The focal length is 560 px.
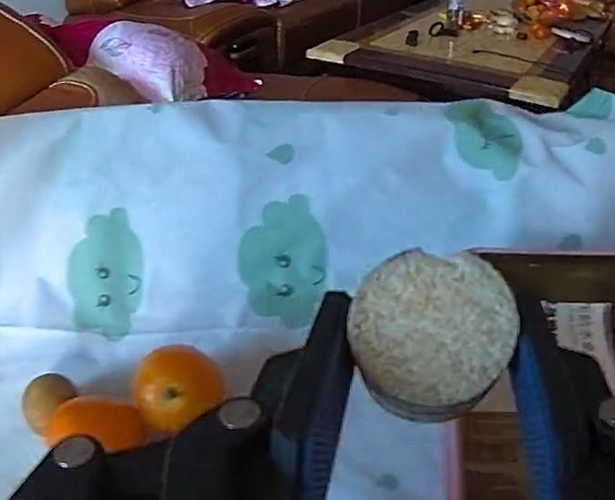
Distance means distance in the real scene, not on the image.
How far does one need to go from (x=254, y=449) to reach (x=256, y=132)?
9.01 inches

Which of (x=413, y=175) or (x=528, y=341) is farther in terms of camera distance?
(x=413, y=175)

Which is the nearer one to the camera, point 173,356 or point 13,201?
point 173,356

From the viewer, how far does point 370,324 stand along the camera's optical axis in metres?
0.11

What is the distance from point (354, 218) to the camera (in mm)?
275

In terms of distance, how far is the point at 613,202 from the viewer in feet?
0.89

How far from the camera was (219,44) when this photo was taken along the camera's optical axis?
76.74 inches

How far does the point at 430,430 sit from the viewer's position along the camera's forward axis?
0.683 feet

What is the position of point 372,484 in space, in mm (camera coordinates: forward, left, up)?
(191, -20, -86)

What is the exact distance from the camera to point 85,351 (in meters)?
0.25

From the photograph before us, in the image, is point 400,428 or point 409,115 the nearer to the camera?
point 400,428

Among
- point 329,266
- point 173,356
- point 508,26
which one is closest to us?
point 173,356

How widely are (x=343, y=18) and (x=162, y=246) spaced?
8.245ft

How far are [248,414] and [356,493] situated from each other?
0.12 m

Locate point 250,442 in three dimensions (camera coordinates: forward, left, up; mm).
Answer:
(83, 10, -30)

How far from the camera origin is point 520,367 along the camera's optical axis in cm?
10.2

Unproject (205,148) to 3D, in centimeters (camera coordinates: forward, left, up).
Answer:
(28.9, 5.5, 5.1)

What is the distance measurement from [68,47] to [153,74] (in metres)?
0.24

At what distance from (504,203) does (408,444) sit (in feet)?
0.45

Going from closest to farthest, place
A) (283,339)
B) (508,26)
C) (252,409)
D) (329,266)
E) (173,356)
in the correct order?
(252,409) < (173,356) < (283,339) < (329,266) < (508,26)

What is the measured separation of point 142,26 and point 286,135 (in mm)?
1189

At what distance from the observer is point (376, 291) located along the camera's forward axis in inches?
4.32

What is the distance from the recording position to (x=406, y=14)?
1.98 m
